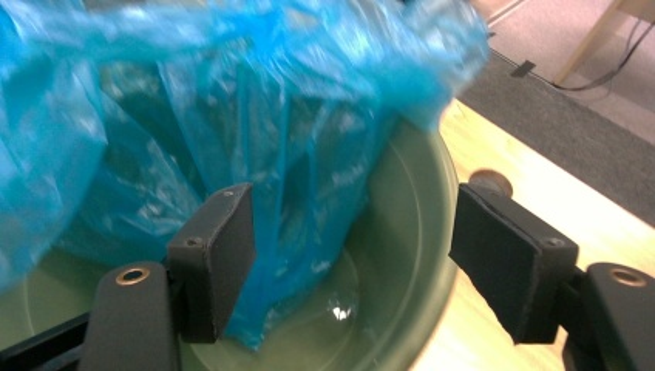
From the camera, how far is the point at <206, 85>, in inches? around 7.1 in
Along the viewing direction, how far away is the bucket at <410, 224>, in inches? around 7.1 in
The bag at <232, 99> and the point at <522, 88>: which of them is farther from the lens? the point at <522, 88>
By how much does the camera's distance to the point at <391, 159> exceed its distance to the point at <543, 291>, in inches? around 4.9 in
